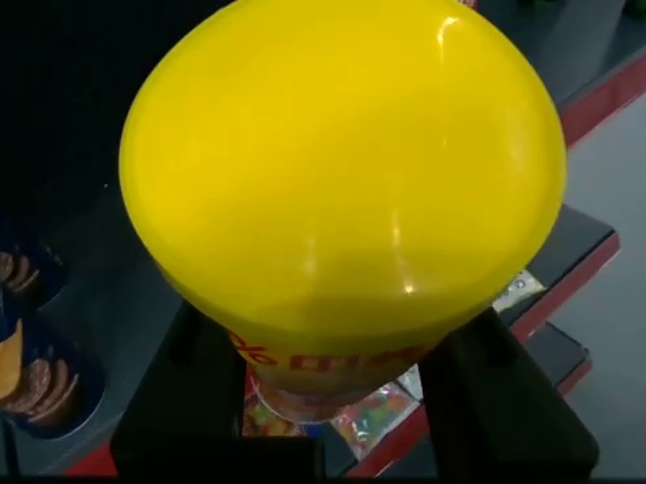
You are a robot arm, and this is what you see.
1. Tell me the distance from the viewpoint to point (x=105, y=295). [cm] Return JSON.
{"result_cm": 39.3}
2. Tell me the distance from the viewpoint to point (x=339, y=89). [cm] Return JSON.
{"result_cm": 6.7}
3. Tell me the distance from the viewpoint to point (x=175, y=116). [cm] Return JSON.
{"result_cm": 6.5}
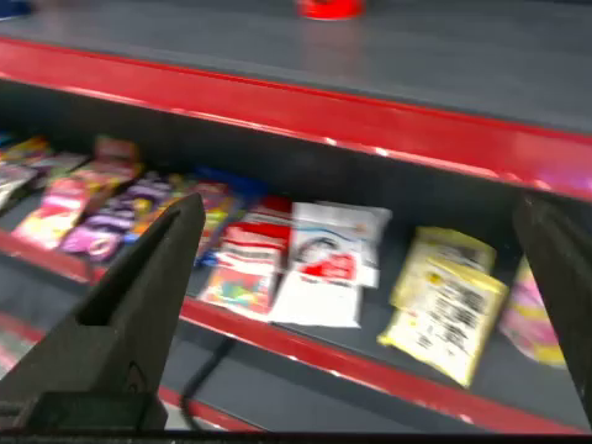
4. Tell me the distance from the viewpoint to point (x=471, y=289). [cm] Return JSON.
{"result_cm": 63.8}
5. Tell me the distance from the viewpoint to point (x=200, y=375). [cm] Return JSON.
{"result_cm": 101.4}
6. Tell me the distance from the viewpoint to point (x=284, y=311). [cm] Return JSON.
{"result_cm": 64.8}
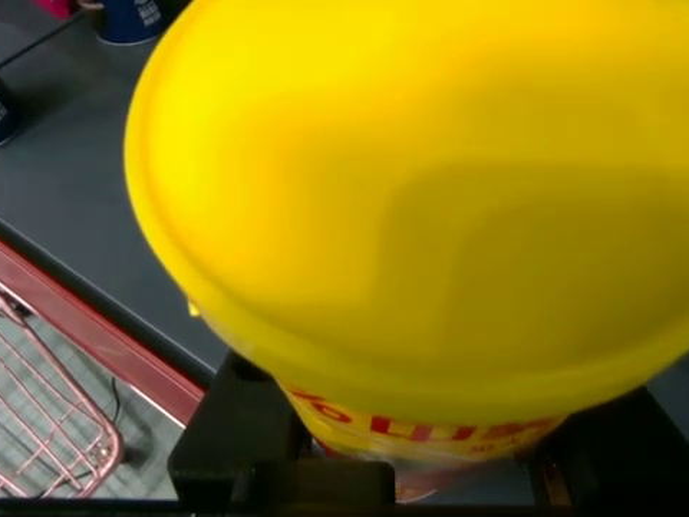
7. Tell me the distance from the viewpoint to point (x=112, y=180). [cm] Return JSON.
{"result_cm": 31.0}
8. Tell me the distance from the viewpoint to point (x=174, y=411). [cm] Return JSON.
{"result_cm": 24.6}
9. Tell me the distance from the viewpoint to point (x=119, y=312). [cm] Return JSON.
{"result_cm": 26.1}
